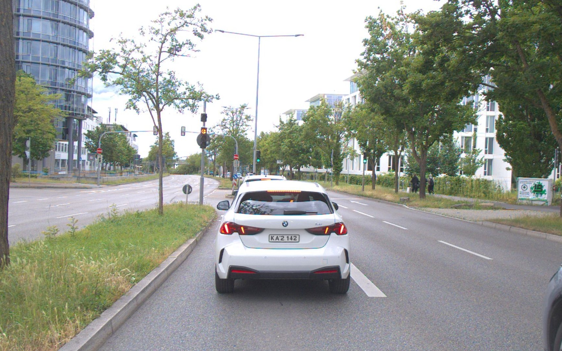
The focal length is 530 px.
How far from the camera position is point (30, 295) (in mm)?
5443

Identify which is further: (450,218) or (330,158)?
(330,158)

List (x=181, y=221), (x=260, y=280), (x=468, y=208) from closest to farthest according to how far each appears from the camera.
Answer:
(x=260, y=280) < (x=181, y=221) < (x=468, y=208)

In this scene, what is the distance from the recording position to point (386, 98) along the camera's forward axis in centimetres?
3433

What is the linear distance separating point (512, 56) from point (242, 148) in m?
46.0

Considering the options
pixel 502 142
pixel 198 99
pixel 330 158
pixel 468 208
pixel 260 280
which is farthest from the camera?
pixel 330 158

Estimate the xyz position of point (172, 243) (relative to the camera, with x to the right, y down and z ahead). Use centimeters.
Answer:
(-211, 126, 1025)

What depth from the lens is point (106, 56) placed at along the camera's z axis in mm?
15646

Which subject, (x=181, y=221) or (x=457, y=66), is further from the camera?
(x=457, y=66)

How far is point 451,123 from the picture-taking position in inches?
1267

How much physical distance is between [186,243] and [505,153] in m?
28.2

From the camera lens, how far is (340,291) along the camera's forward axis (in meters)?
6.56

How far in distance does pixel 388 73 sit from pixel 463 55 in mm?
10896

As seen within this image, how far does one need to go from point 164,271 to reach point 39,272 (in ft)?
6.01

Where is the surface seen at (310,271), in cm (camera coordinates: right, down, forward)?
(36, 112, 647)

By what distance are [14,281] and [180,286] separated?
236 centimetres

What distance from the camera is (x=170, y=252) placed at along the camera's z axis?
950 cm

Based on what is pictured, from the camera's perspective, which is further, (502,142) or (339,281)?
(502,142)

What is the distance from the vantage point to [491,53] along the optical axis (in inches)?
761

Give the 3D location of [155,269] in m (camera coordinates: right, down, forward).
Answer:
(-1.87, 1.34, 7.85)

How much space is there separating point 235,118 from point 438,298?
71587 millimetres

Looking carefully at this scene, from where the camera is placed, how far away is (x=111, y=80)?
1399cm

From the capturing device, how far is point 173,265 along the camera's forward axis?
8.44 meters
